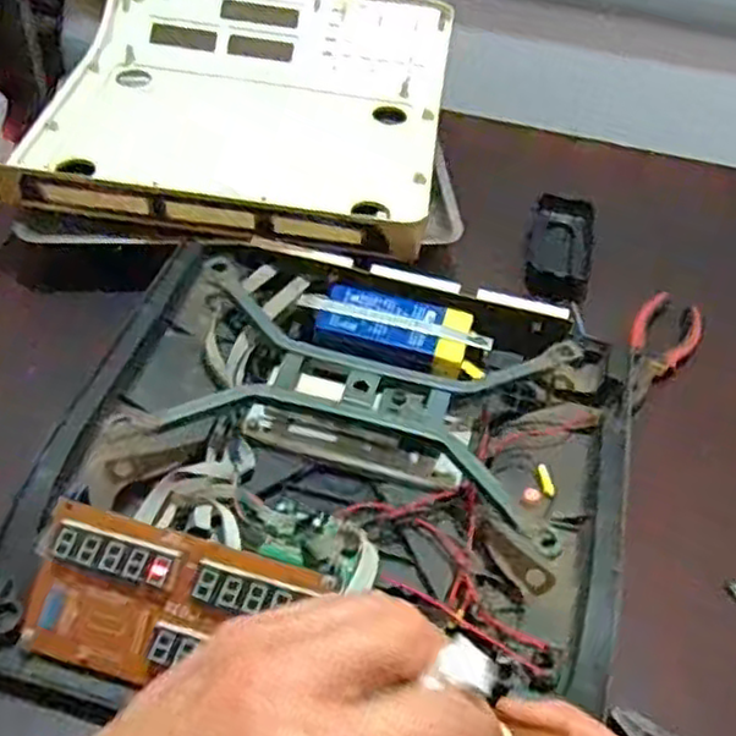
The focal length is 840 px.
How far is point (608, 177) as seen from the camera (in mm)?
833

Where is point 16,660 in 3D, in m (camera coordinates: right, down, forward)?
(-0.180, 0.150, 0.438)

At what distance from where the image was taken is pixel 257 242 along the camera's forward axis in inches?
24.17

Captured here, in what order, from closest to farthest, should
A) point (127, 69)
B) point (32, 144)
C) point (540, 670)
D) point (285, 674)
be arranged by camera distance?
point (285, 674)
point (540, 670)
point (32, 144)
point (127, 69)

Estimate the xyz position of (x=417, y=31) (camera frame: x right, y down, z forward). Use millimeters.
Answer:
(49, -332, 817)

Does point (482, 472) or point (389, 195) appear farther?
point (389, 195)

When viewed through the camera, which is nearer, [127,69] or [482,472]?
[482,472]

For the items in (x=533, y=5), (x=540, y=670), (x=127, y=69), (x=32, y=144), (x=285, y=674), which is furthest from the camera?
(x=533, y=5)

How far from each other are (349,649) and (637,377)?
42.0 centimetres

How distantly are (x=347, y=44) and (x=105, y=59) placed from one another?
23.4 cm

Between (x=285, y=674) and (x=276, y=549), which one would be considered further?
(x=276, y=549)

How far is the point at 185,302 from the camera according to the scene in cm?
58.6

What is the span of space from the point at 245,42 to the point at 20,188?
311mm

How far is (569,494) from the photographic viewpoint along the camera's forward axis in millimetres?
511

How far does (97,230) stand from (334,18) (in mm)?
352

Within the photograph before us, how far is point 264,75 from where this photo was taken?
820mm

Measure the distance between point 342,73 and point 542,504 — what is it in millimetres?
493

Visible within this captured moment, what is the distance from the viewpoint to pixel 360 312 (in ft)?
1.865

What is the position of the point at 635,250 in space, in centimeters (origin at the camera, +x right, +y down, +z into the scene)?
(24.0, -10.7, 75.7)

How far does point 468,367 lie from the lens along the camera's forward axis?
559 millimetres

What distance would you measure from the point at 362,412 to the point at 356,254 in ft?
0.497

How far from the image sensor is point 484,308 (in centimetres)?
59.7

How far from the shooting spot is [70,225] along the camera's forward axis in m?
0.637
